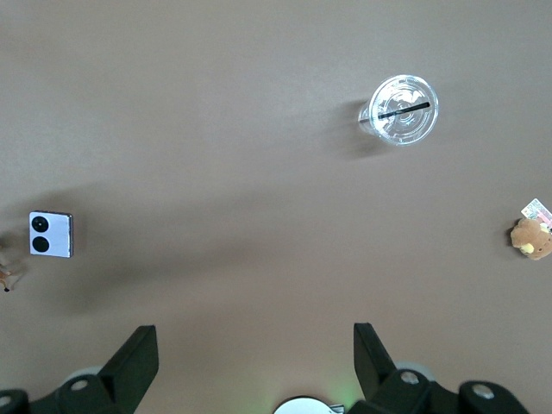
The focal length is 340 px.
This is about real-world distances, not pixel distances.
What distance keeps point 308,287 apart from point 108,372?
1.872 feet

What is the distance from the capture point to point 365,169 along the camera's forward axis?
618 millimetres

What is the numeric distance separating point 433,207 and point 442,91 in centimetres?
21.0

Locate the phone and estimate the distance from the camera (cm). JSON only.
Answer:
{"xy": [51, 235], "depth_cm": 61.9}

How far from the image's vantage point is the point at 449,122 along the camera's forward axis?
602 mm

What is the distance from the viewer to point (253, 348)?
0.69 metres

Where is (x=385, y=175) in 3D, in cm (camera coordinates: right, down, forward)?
(20.0, -6.1, 62.0)

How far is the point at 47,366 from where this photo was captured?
0.70 meters

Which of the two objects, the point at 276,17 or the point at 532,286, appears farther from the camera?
the point at 532,286

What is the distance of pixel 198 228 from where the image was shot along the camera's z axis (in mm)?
638

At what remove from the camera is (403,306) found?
2.201 feet

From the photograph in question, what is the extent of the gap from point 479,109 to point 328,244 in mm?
367

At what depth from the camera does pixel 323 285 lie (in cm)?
66.2

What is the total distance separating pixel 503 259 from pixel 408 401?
0.69 meters

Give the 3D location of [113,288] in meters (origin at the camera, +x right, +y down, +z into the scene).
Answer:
(-0.329, 0.160, 0.662)

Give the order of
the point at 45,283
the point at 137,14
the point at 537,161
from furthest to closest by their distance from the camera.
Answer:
the point at 45,283 → the point at 537,161 → the point at 137,14

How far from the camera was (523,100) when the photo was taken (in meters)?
0.59

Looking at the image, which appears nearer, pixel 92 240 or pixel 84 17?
pixel 84 17
